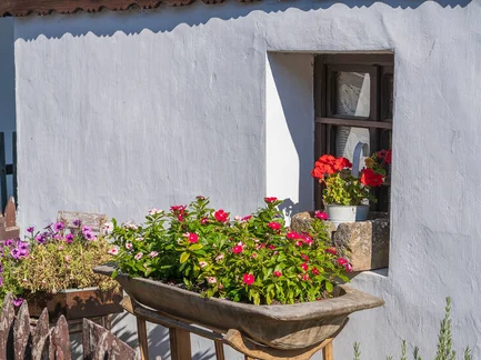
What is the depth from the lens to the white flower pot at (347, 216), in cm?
468.8
